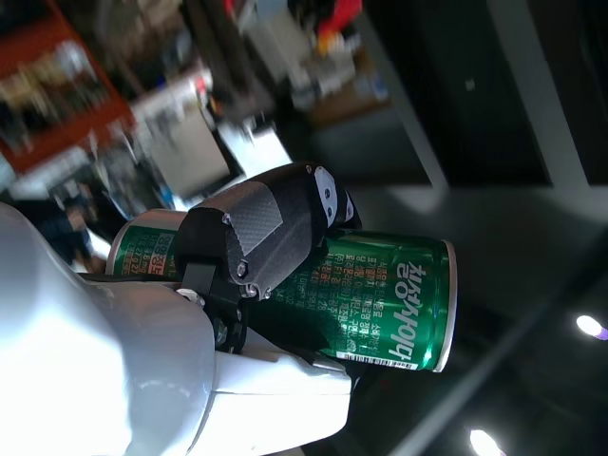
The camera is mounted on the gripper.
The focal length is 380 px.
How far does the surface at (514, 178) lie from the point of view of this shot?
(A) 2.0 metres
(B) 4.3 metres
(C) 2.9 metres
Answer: (C) 2.9 metres
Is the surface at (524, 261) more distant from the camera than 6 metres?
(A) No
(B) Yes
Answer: (A) No
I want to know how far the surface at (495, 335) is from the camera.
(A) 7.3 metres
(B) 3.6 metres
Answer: (B) 3.6 metres
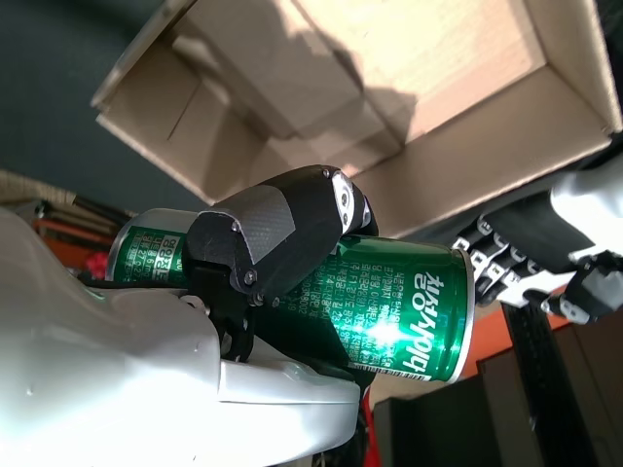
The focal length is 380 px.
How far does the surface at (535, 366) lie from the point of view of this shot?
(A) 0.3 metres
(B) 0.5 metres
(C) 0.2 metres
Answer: (B) 0.5 metres
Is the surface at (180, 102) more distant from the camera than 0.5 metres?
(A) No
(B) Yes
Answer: (A) No
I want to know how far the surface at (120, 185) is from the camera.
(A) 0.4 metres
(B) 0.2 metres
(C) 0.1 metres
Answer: (A) 0.4 metres
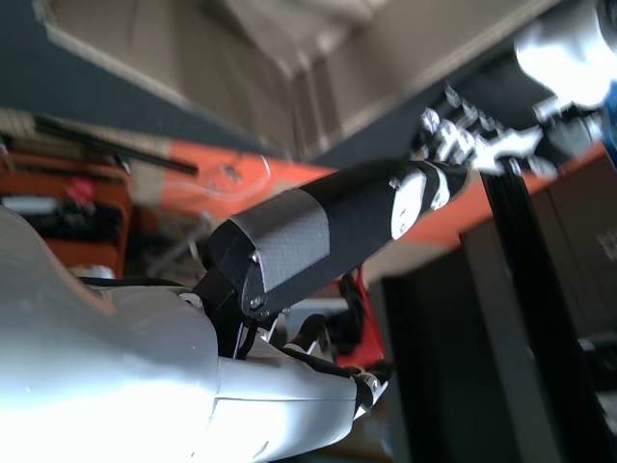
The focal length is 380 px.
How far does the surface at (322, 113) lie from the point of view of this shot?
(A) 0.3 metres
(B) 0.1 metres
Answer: (A) 0.3 metres
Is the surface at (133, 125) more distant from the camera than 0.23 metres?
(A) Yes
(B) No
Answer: (A) Yes
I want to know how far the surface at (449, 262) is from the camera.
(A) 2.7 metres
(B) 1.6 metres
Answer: (A) 2.7 metres
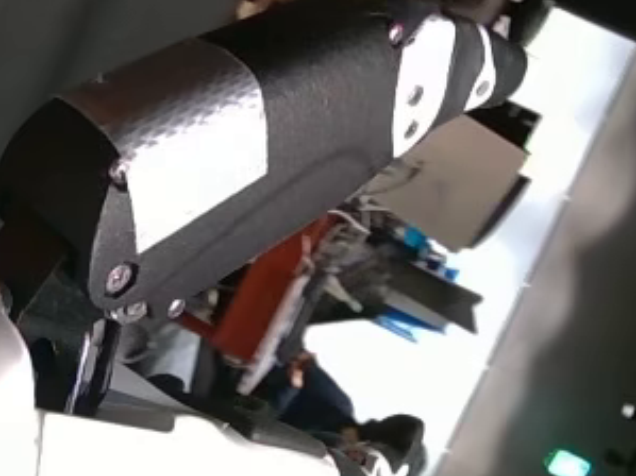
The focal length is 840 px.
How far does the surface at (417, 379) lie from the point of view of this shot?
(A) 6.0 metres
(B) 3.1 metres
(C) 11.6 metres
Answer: (A) 6.0 metres
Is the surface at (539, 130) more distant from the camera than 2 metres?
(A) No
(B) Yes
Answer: (B) Yes
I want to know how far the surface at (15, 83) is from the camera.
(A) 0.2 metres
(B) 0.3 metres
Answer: (B) 0.3 metres
